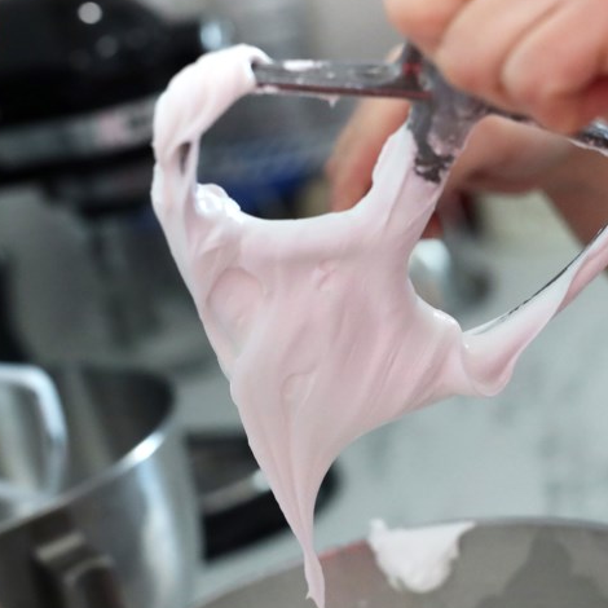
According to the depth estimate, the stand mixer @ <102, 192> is 1188 millimetres from the camera.
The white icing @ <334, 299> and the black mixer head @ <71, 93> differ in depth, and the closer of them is the white icing.
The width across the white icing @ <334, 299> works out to 109 millimetres.
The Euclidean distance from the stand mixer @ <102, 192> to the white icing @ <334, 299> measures 529 millimetres.
